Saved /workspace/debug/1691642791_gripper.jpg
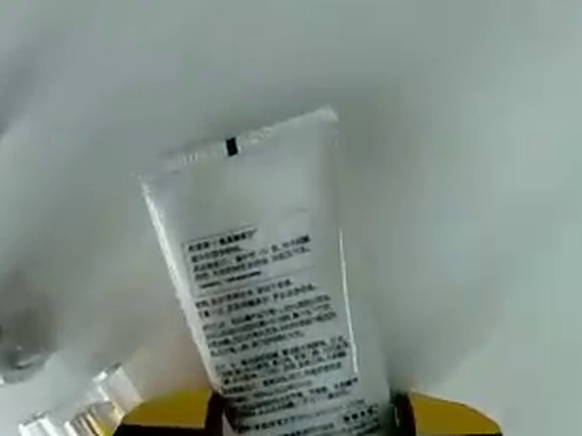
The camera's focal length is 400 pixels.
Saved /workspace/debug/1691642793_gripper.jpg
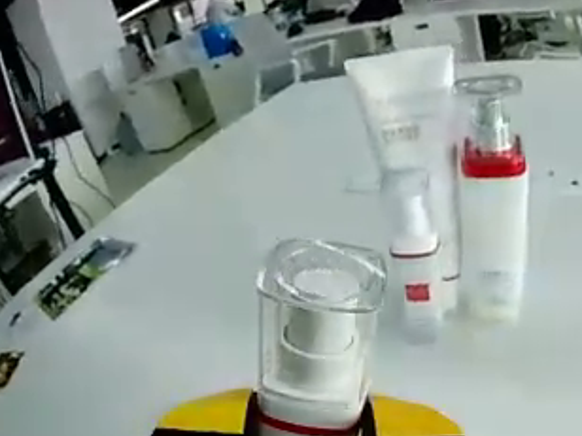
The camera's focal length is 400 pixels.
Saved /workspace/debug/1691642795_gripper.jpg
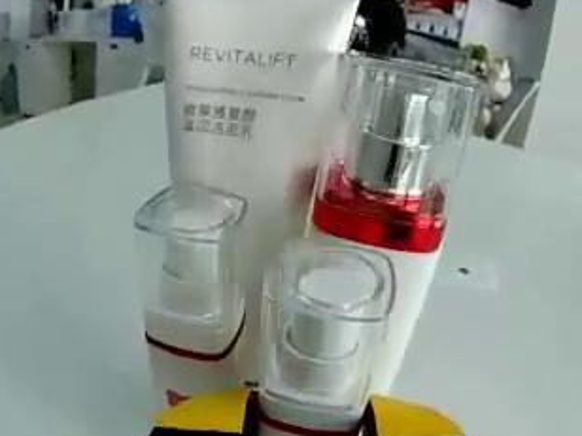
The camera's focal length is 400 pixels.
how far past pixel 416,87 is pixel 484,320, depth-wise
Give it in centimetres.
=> 16.2 centimetres
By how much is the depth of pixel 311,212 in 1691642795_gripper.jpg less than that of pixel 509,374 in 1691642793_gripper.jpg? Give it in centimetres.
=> 9.2 centimetres
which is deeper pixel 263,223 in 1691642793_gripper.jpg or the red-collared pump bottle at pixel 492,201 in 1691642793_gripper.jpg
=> Pixel 263,223 in 1691642793_gripper.jpg
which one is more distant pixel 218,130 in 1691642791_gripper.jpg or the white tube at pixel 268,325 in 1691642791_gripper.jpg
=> Pixel 218,130 in 1691642791_gripper.jpg
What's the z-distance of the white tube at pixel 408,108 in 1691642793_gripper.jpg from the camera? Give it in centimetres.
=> 20.7 centimetres
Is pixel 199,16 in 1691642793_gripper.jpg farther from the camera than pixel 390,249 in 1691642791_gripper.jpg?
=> Yes
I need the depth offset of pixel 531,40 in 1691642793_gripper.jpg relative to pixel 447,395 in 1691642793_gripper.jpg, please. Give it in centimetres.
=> 298.9 centimetres
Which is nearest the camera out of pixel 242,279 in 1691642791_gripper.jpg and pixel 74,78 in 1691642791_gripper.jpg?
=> Pixel 242,279 in 1691642791_gripper.jpg
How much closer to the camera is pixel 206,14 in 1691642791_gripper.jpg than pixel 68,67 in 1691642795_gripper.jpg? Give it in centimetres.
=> 284.8 centimetres
